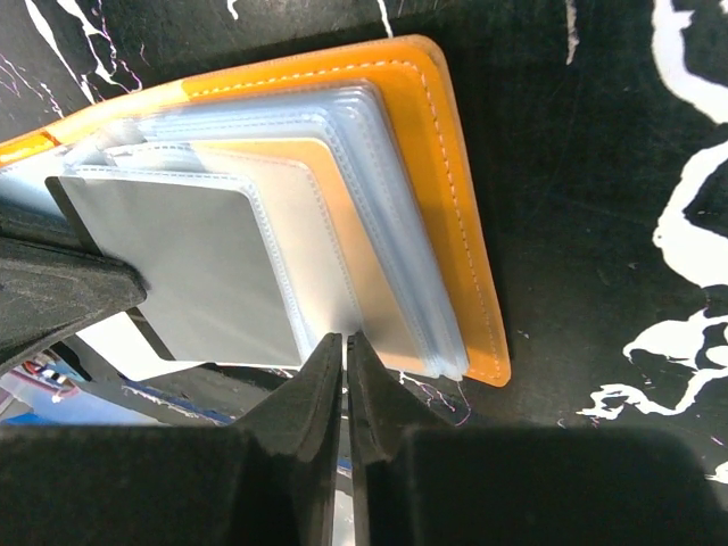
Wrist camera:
Which is the closer of the two, the point at (562,338) or the card holder seen at (441,205)? the card holder seen at (441,205)
Estimate, in the real 3D scene, the distance from the point at (562,338) to the card holder seen at (441,205). 5.5 cm
what is distance between the point at (603,203) and the point at (249,88) 7.1 cm
